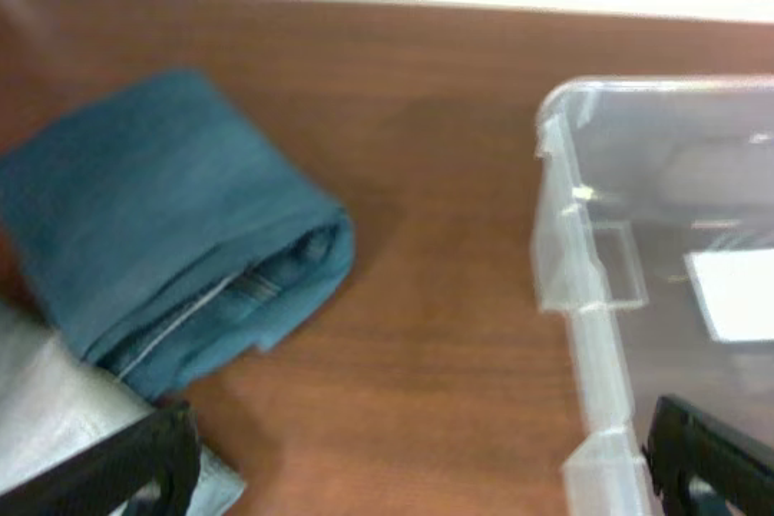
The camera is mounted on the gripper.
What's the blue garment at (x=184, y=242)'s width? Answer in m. 0.187 meters
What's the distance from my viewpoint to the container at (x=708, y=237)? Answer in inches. 14.4 inches
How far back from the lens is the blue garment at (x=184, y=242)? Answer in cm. 30.0 centimeters
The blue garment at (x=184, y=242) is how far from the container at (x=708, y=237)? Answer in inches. 15.2 inches
